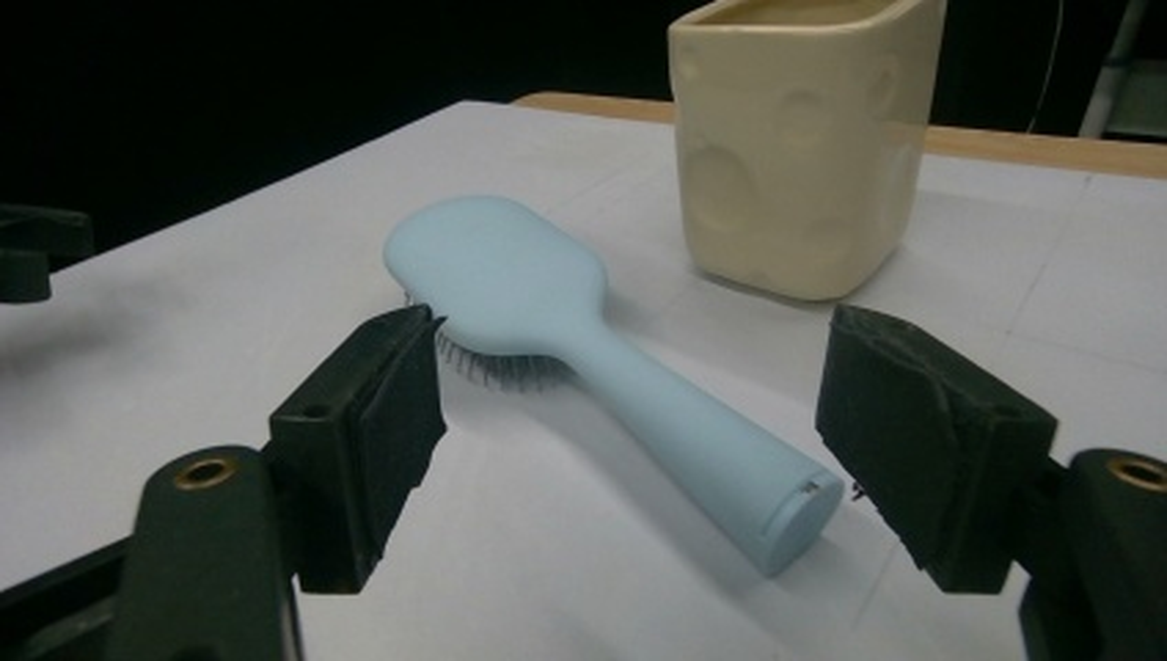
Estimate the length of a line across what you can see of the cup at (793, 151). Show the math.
True size: about 9.4 cm
Endpoints: (678, 151), (923, 151)
Size in the image = 923 - 678 = 245 px
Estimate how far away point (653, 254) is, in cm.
30.2
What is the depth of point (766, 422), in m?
0.201
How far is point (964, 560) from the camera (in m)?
0.073
